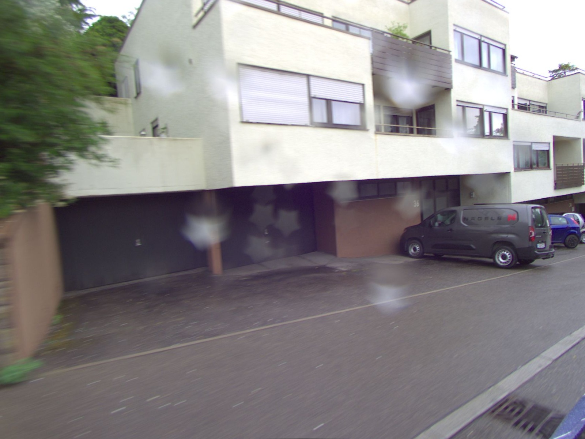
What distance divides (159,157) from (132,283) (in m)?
3.14

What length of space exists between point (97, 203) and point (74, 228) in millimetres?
780

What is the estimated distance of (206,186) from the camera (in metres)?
9.60

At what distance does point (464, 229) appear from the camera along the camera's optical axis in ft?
36.6

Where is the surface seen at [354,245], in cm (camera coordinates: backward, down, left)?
(-1258, 86, -218)

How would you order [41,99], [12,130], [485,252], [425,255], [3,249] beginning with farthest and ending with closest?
[425,255] → [485,252] → [41,99] → [12,130] → [3,249]

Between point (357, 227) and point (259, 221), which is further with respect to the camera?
point (357, 227)

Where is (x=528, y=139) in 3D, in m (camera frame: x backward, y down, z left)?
(-16.18, -3.51, -10.79)

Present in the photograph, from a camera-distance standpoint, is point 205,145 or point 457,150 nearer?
point 205,145

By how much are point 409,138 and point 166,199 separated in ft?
24.9

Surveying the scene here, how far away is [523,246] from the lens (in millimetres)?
9899

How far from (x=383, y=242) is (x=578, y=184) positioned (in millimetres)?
14179

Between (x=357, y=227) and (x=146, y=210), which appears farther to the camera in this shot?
(x=357, y=227)

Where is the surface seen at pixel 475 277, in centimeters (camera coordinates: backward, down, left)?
(-860, 133, -441)

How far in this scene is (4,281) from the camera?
3.03 metres

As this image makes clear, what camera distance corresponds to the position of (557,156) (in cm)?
2129

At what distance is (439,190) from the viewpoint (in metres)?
16.4

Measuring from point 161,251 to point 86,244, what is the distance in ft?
5.84

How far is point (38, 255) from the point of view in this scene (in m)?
5.10

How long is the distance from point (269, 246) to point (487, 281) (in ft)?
21.3

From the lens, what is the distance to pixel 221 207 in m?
11.0

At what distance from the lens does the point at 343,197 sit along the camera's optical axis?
12.3m

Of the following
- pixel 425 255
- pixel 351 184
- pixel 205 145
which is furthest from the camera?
pixel 425 255
